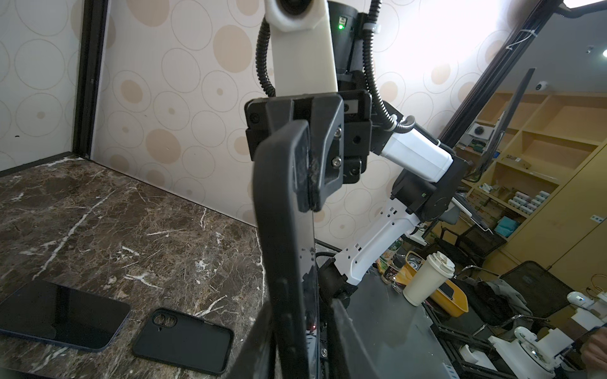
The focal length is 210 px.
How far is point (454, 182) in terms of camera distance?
393mm

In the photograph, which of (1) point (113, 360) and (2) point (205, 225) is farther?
(2) point (205, 225)

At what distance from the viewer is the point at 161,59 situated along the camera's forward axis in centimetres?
58.1

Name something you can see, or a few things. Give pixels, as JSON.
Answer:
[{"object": "matte phone case", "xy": [283, 229]}, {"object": "glossy screen", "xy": [309, 262]}]

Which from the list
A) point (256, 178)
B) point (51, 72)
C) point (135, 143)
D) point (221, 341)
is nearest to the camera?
point (256, 178)

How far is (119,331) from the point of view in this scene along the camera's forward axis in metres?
0.334

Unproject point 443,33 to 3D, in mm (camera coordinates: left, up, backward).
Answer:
(-397, 406, -591)

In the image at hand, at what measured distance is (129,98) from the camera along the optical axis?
0.613 meters

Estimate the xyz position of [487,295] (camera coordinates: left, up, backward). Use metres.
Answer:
(-1.821, -0.959, -2.060)

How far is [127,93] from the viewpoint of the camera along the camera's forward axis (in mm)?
608

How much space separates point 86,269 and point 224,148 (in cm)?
42.1

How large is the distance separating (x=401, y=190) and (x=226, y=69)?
550 millimetres

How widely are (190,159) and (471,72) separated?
35.61 inches

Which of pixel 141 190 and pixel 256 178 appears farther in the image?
pixel 141 190

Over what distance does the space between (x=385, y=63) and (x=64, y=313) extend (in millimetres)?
841

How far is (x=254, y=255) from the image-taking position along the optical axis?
23.86 inches

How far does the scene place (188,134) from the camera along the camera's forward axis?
26.05 inches

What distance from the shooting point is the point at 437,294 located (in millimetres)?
1121
